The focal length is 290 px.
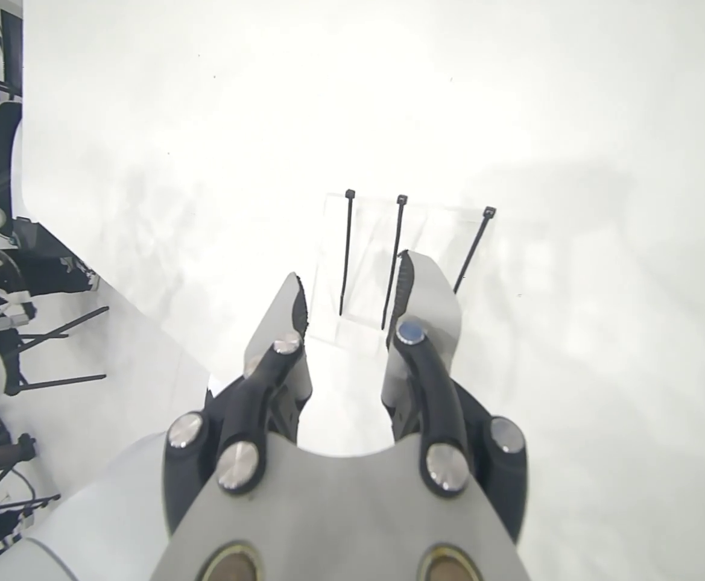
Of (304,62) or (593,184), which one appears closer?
(593,184)

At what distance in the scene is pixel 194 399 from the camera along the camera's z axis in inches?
59.01

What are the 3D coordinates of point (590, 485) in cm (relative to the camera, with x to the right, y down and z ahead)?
(13.8, 11.3, 16.1)

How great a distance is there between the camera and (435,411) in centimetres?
6.4

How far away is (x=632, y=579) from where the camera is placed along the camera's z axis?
158 mm

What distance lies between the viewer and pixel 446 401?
6.5 cm

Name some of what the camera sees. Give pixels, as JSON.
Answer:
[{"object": "clear plastic holder", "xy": [438, 217]}]

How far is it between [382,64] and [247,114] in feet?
0.39

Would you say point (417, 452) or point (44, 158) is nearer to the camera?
point (417, 452)

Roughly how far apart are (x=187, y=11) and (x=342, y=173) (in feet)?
0.69

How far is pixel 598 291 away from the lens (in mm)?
145

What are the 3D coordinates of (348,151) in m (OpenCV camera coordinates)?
(-0.002, -0.100, 0.189)

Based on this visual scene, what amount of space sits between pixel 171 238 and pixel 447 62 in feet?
0.96

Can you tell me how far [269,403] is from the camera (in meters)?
0.07

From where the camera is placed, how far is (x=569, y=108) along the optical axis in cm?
13.6

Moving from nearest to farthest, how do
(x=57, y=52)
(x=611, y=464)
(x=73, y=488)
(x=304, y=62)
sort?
(x=611, y=464), (x=304, y=62), (x=57, y=52), (x=73, y=488)

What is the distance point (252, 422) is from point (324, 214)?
6.61 inches

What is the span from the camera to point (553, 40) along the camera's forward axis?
132 mm
